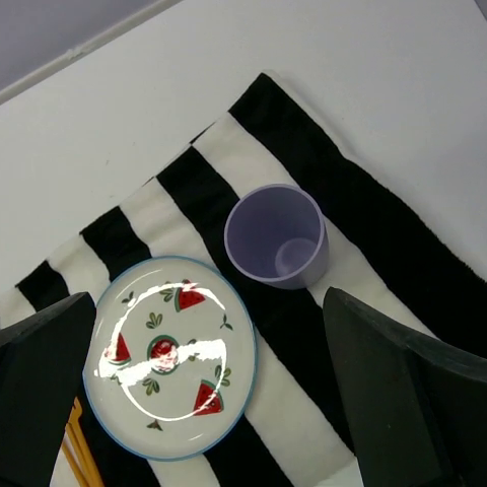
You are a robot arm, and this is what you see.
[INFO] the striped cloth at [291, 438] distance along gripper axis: 1.6 cm
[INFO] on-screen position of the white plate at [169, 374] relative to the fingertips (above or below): Below
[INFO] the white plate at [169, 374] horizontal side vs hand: Left
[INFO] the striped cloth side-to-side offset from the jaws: Right 6.8 cm
